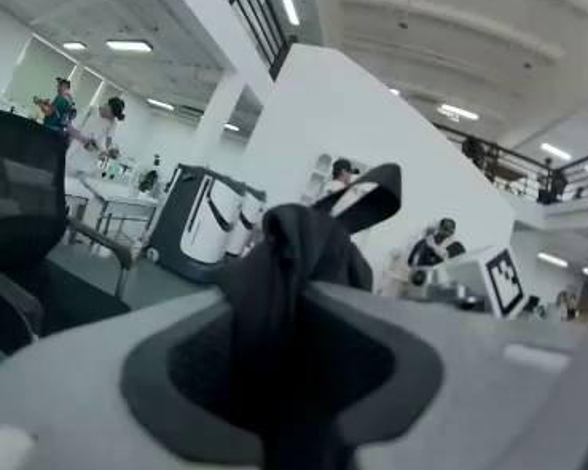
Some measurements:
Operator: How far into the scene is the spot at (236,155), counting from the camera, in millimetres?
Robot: 5658 millimetres.
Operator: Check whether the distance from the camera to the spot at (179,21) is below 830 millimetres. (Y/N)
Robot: N.
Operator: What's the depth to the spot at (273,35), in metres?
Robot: 3.057 metres.
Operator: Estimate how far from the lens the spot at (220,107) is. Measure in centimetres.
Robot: 265.1 centimetres.
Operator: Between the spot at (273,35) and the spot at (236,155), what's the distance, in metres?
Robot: 3.123 metres.
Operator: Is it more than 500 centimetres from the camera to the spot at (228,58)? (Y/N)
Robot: N.
